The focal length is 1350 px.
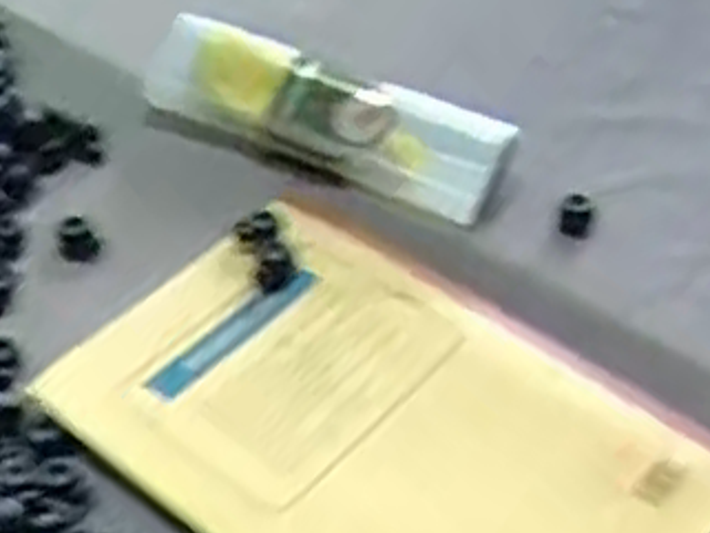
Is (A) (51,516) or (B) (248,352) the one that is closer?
(A) (51,516)

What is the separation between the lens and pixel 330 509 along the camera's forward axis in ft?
1.43

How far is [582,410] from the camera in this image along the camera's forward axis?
1.556 ft

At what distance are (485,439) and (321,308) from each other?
0.09 meters

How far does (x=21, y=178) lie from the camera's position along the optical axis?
21.35 inches

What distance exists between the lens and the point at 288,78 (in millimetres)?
556

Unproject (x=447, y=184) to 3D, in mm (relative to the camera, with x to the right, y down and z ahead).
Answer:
(36, -32, 529)

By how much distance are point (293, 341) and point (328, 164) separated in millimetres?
86

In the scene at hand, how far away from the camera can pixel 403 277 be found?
0.51m

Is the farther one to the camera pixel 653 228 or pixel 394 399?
pixel 653 228

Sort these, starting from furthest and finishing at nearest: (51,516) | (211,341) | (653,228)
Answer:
(653,228)
(211,341)
(51,516)

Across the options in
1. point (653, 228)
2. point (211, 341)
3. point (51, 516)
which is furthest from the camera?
point (653, 228)

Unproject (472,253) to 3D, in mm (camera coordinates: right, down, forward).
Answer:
(44, -5, 519)

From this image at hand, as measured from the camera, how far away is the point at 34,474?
1.431 feet

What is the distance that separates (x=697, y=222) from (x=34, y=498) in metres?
0.27

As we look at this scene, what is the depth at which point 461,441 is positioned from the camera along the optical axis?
1.497 feet

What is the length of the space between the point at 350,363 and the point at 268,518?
0.07 meters

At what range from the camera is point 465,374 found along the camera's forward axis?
47.6 cm

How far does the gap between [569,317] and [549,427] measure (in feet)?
0.18

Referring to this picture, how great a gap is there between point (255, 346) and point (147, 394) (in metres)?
0.05

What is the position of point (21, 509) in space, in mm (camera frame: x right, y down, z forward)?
(-106, 77, 421)

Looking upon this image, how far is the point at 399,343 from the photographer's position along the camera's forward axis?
0.49 metres

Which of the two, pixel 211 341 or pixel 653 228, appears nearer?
pixel 211 341
